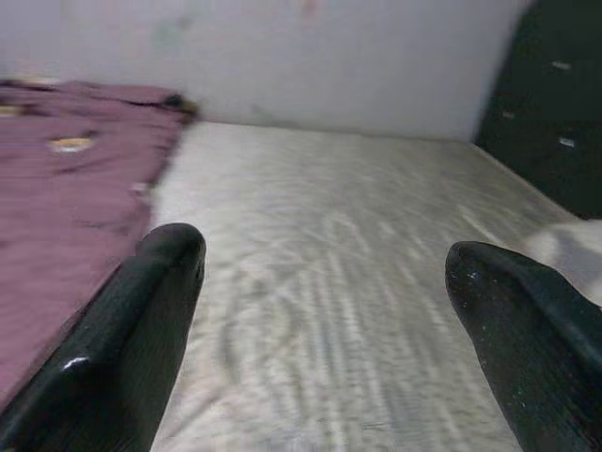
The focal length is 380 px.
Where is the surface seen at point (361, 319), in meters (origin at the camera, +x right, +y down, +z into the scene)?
(0.092, 0.146, 0.611)

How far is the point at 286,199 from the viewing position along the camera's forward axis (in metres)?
0.91

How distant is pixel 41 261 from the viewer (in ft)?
1.96

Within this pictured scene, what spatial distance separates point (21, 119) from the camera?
39.54 inches

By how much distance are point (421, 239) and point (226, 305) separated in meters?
0.46

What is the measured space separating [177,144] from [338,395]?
0.86 m

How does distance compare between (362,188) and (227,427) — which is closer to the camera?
(227,427)

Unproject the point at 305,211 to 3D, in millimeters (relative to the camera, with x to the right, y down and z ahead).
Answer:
(3, -37, 875)

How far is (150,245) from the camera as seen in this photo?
8.5 centimetres

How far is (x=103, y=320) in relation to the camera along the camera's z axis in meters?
0.06

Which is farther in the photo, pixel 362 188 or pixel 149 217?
pixel 362 188

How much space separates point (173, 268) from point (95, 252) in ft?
2.09

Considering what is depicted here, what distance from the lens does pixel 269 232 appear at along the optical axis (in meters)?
0.79

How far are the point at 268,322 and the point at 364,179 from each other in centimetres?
60.1

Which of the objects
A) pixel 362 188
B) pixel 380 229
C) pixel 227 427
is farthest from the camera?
pixel 362 188

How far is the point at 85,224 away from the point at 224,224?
0.25 m

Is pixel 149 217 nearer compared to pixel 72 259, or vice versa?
pixel 72 259

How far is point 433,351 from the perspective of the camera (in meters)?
0.57

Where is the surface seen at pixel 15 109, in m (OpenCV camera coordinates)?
(-0.781, -0.320, 1.037)

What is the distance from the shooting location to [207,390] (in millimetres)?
478

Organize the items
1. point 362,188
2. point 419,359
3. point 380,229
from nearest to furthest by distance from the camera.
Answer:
1. point 419,359
2. point 380,229
3. point 362,188

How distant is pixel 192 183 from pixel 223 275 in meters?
0.34

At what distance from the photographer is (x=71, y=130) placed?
38.97 inches
